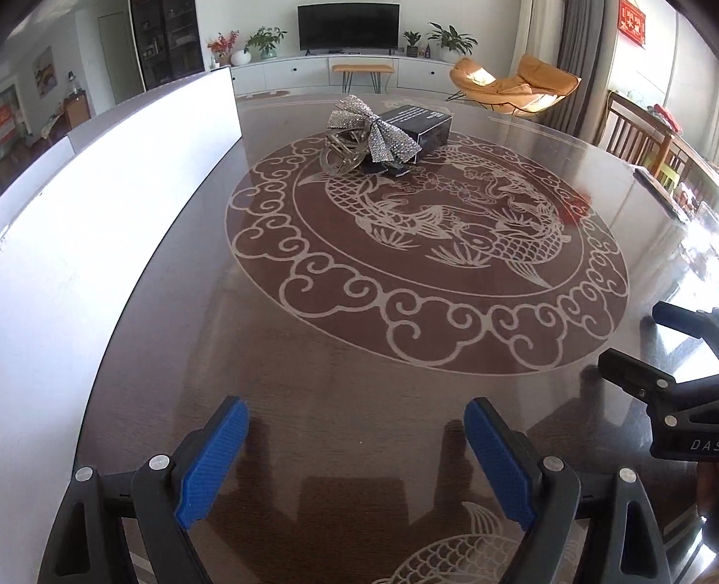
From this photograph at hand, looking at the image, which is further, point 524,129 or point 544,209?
point 524,129

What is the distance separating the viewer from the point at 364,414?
0.399 ft

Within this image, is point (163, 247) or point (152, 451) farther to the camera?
point (163, 247)

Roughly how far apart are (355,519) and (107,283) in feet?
0.633

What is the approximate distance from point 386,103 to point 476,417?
1.564 ft

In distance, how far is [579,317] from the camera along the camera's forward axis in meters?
0.153

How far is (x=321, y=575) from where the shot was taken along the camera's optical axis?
2.98 inches

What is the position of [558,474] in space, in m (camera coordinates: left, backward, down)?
(-0.056, -0.058, 0.049)

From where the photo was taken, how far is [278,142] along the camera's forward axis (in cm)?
30.6

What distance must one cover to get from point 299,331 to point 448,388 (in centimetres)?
7.8

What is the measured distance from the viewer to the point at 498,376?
0.425ft

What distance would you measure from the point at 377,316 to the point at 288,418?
0.222 feet

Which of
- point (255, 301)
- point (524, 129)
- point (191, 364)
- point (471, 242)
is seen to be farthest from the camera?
point (524, 129)

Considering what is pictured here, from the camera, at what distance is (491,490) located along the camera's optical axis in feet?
0.319

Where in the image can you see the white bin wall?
(94, 216)

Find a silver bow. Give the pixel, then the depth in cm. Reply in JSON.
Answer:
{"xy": [376, 131], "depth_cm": 21.5}

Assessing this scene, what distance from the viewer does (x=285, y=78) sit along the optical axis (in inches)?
87.54

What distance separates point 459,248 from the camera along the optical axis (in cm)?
18.7

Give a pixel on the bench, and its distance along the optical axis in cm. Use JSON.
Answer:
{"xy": [363, 69], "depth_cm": 199.6}

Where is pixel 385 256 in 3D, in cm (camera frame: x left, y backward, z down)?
(-1.6, -18.1, -2.1)
